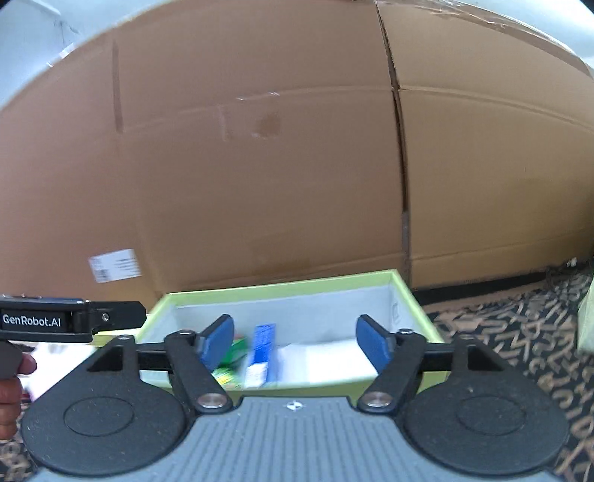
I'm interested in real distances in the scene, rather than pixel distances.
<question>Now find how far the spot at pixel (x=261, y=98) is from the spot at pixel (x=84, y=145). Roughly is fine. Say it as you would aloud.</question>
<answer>Two hundred forty-seven millimetres</answer>
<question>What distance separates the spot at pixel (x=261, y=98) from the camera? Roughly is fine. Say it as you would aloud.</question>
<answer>Two hundred eighty-four millimetres</answer>
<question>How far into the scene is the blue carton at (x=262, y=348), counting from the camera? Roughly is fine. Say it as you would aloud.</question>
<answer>Two hundred fifty-seven millimetres</answer>
